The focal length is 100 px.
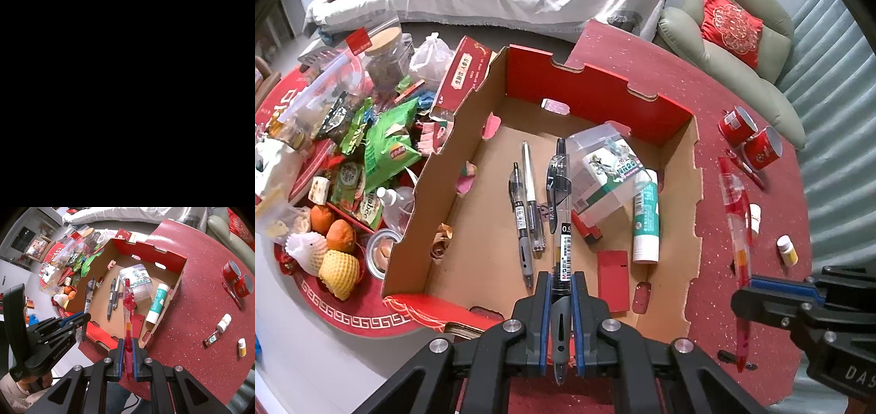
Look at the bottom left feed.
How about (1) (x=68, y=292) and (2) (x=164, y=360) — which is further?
(1) (x=68, y=292)

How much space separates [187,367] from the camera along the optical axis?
0.223 meters

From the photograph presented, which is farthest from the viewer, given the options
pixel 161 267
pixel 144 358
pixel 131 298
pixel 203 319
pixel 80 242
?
pixel 80 242

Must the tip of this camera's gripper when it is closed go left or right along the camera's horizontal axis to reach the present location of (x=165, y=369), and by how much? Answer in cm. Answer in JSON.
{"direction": "right", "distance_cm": 2.9}

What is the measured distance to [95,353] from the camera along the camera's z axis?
306mm

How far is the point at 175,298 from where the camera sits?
25.7 centimetres

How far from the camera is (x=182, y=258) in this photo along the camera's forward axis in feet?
0.596

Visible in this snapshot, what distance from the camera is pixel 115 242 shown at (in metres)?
0.258

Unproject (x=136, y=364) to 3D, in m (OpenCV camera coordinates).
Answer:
(0.006, 0.039, 0.071)

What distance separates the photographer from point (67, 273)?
0.560 meters

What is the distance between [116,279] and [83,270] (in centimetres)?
27.9

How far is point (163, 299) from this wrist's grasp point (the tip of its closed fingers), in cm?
16.2

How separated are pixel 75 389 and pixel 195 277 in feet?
1.175

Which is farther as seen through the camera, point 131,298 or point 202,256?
point 202,256

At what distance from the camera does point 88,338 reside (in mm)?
316

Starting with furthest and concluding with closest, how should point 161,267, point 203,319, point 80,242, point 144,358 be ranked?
point 80,242 > point 161,267 > point 203,319 > point 144,358

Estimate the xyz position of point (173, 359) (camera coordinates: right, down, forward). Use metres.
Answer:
(0.128, 0.122, 0.240)

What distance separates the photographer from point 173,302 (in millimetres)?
258

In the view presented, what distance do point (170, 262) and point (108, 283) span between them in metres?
0.207

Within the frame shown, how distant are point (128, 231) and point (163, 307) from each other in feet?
1.991

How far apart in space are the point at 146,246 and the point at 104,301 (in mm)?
212

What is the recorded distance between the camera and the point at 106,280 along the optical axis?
0.321 meters

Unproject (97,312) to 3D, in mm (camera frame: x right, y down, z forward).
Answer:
(-103, -11, 316)

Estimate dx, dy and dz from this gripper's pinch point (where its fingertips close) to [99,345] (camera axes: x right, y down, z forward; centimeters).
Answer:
(-9.8, 6.1, 17.4)

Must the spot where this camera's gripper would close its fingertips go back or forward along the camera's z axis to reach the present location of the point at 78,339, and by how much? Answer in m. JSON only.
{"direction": "forward", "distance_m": 0.085}

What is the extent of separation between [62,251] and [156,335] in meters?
0.727

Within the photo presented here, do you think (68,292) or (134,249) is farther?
(68,292)
